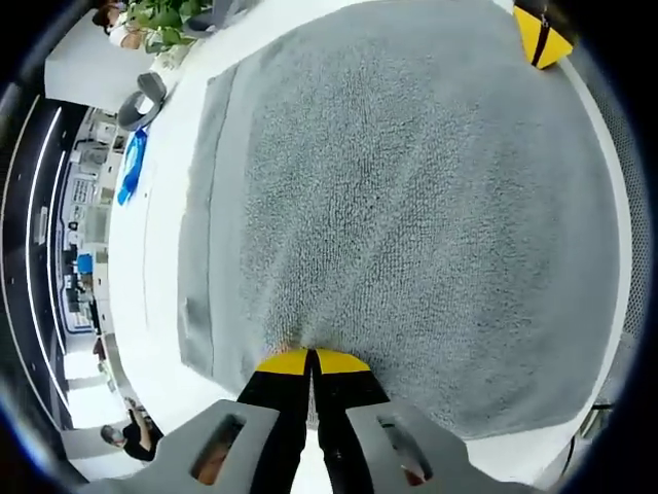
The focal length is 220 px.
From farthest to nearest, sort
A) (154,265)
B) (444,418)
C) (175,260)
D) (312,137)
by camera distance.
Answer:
(154,265) > (175,260) > (312,137) > (444,418)

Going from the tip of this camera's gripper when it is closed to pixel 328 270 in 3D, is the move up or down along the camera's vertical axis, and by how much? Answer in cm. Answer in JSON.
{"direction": "up", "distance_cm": 4.0}

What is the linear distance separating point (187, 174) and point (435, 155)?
0.237 meters

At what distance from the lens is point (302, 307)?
123 mm

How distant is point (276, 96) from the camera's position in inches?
5.64

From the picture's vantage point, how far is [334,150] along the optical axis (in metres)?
0.117

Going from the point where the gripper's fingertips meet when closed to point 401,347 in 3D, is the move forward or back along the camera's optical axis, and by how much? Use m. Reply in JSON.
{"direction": "back", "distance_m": 0.027}

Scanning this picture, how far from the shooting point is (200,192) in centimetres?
18.1

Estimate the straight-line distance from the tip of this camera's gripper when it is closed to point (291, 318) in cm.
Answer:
1.9

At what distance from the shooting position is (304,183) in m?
0.125

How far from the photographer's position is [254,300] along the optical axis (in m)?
0.142

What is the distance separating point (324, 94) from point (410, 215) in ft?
0.336

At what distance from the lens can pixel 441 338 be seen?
88mm

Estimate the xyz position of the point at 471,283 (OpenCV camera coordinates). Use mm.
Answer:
(70, 15, 83)

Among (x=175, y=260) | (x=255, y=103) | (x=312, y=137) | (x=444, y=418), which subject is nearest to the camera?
(x=444, y=418)

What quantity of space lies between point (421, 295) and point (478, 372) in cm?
5.6

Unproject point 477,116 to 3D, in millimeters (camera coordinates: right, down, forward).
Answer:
(85, -73, 79)

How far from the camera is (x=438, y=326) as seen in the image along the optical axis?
8.9cm

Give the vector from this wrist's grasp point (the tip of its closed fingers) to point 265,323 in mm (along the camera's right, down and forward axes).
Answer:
(-35, -2, 12)

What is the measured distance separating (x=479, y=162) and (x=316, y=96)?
113 millimetres

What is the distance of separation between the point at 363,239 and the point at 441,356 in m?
0.073

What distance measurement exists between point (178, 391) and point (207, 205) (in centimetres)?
28.4

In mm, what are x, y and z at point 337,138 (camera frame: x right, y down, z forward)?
(9, -66, 117)

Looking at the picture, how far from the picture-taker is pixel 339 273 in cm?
11.4

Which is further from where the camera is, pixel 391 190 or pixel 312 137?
pixel 312 137

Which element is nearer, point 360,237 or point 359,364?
point 359,364

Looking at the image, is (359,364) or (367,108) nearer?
(359,364)
